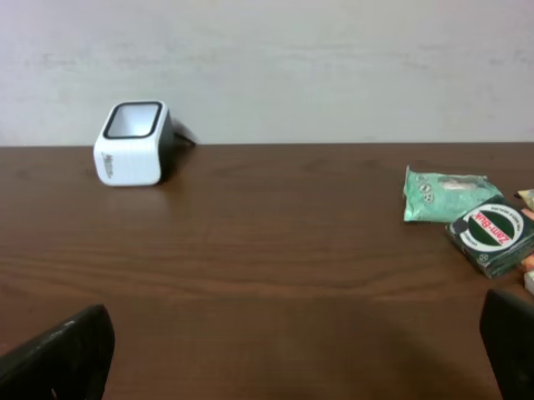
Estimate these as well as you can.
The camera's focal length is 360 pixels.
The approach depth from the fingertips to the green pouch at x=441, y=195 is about 303 mm.
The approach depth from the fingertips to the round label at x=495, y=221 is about 241 mm.
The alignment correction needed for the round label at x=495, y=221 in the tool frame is 202 mm to the right and 96 mm down.
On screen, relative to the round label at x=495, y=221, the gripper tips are lower.
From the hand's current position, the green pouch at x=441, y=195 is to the right.
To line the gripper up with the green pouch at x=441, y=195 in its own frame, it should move 171 mm to the right and 95 mm down.
